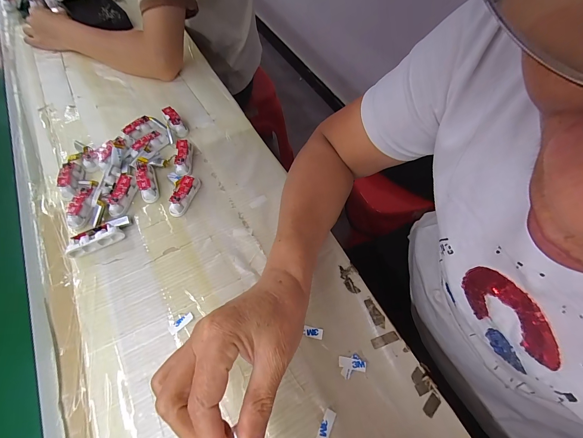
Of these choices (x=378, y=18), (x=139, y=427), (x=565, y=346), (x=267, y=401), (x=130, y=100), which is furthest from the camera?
(x=378, y=18)

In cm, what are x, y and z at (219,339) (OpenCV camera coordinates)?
(-4.7, 7.9, 18.3)

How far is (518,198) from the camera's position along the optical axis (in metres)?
0.219

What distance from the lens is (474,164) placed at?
0.776ft

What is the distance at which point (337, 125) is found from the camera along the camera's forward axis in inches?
13.44

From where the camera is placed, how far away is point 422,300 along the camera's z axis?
0.407 meters

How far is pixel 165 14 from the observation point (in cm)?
47.2

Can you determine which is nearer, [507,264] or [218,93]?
[507,264]

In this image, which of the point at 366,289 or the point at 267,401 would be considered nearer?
the point at 267,401

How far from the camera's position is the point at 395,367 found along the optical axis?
0.283 m

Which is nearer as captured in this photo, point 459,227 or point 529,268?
point 529,268

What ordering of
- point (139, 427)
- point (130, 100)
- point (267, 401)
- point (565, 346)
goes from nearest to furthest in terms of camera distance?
point (267, 401), point (565, 346), point (139, 427), point (130, 100)

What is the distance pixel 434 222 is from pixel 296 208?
0.863 ft

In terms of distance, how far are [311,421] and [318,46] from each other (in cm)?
138.6

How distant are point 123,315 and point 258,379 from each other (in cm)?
20.3

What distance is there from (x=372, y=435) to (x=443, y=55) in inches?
13.29

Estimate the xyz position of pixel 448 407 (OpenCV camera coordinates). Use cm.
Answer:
(14.9, 18.0, 26.7)

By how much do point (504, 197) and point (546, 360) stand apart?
13.9 cm

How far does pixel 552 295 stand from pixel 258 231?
0.287 metres

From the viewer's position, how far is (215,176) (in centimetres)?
40.4

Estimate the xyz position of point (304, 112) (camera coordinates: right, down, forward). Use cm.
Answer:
(7.7, -63.4, 167.8)

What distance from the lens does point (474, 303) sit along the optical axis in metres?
0.285

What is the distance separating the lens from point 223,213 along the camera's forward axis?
0.375m
